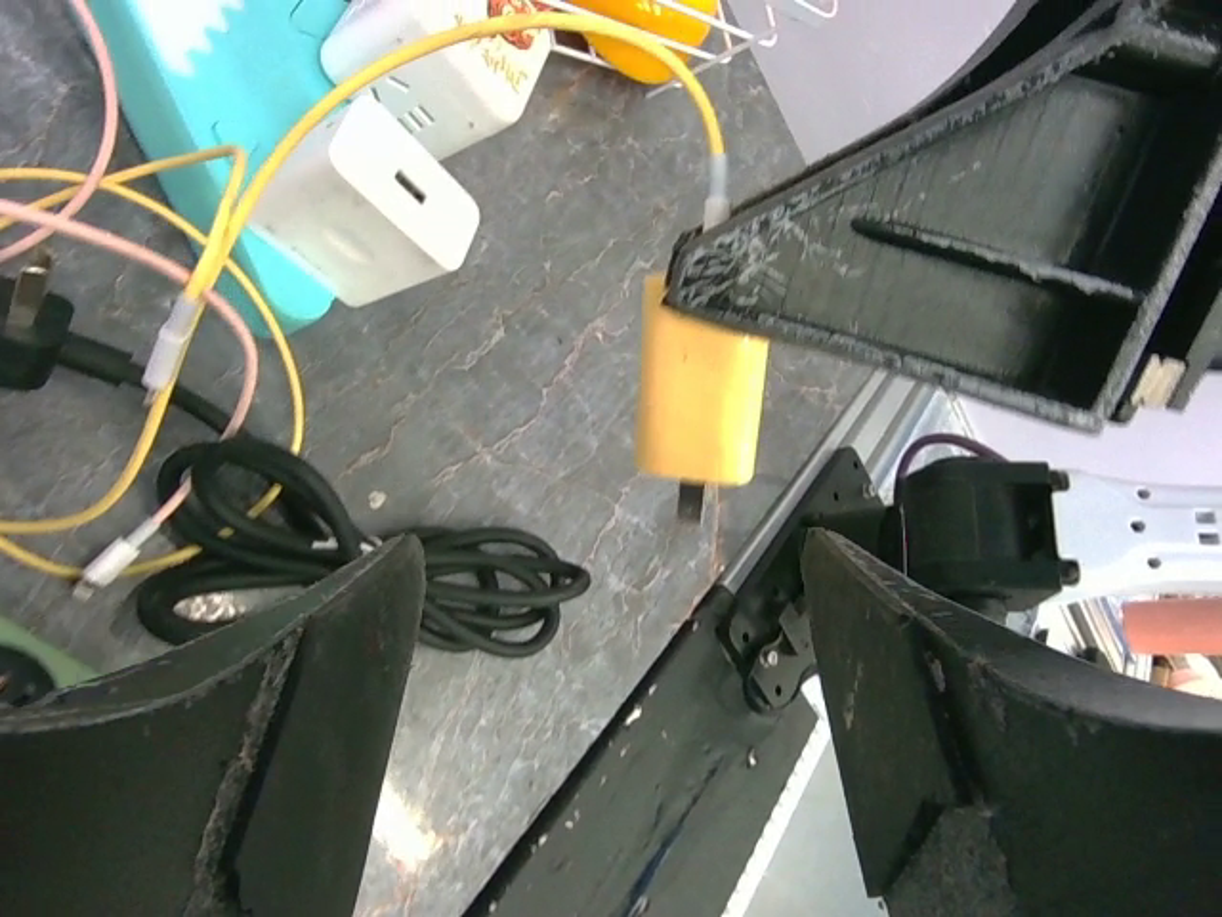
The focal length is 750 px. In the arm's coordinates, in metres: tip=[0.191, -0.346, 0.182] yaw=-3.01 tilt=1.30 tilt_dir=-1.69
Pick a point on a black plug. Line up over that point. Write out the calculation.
Black plug: pixel (35, 316)
Spot straight below the gripper: (306, 625)
Gap right in the image ≈ -0.099 m
Gap up in the image ≈ 0.076 m
Image right, in the arm's axes = (cos(yaw), sin(yaw)) = (cos(-3.01), sin(-3.01)) = (-0.991, -0.131)
Image up, in the arm's axes = (-sin(yaw), cos(yaw)) = (0.131, -0.991)
Move = gap right · image right + gap up · image up = -0.099 · (-0.991, -0.131) + 0.076 · (0.131, -0.991) = (0.108, -0.062) m
New position = tip + move = (0.191, -0.346) + (0.108, -0.062) = (0.299, -0.408) m
Distance to move = √(0.108² + (-0.062)²) = 0.125 m
Lined up to begin with (within 0.02 m)? 0.125 ≥ 0.02, so no
